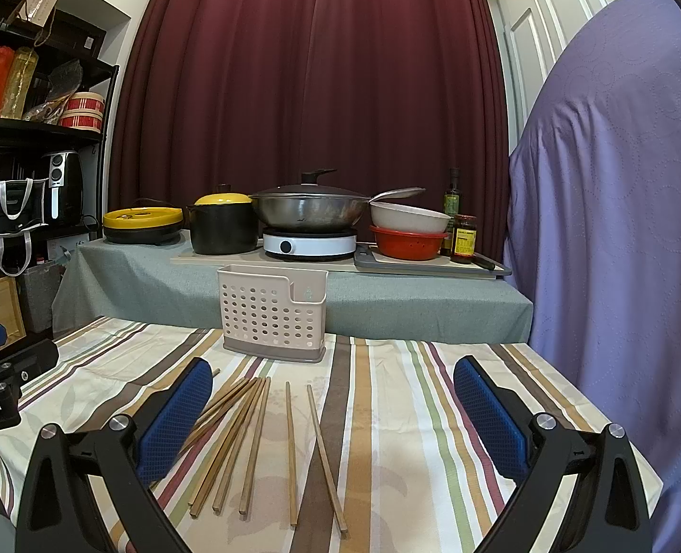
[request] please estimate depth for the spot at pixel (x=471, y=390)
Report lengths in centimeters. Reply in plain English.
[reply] 9.5 cm or so.
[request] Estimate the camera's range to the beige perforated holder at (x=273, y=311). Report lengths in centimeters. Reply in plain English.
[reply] Close to 46.8 cm.
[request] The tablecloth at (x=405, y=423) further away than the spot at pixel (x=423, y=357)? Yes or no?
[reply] No
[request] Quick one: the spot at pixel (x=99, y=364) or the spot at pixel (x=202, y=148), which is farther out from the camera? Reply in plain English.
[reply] The spot at pixel (x=202, y=148) is more distant.
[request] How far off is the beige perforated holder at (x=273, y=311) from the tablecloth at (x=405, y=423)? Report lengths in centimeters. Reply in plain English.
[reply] It's about 26.8 cm.
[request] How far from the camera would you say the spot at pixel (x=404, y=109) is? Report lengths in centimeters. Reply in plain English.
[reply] 100.3 cm.
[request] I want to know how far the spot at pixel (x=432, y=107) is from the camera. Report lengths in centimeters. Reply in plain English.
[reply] I'd say 99.8 cm.
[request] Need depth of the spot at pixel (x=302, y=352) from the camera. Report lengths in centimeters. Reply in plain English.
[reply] Looks like 48.2 cm.
